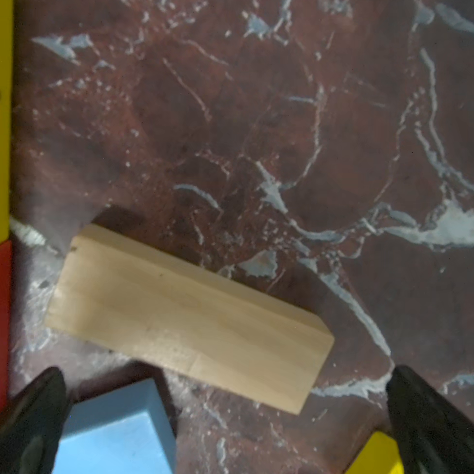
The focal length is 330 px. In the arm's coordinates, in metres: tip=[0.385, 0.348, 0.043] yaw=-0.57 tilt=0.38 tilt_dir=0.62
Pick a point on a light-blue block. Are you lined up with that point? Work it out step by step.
Light-blue block: at (117, 439)
Where the gripper would land: (222, 357)
Offset right in the picture ≈ -0.034 m
Offset up in the picture ≈ -0.027 m
Picture right, in the arm's axes = (cos(yaw), sin(yaw)) = (cos(-0.57), sin(-0.57)) = (0.842, -0.540)
Picture up, in the arm's axes = (-sin(yaw), cos(yaw)) = (0.540, 0.842)
Move = offset right × picture right + offset up × picture up = -0.034 × (0.842, -0.540) + (-0.027) × (0.540, 0.842) = (-0.043, -0.004) m
Goal = tip + move = (0.385, 0.348) + (-0.043, -0.004) = (0.342, 0.344) m
Distance to move = √((-0.043)² + (-0.004)²) = 0.043 m
Lined up (within 0.02 m)? 0.043 ≥ 0.02, so no
